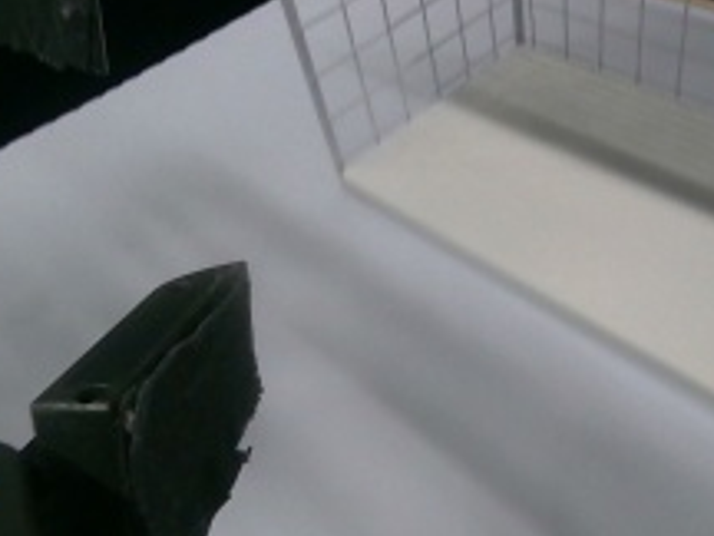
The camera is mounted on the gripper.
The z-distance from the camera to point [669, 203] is 32.5 cm.
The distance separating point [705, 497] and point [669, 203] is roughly 14.2 cm.
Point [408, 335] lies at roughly 32.4 cm from the camera.
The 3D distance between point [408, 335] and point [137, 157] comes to 23.8 cm.
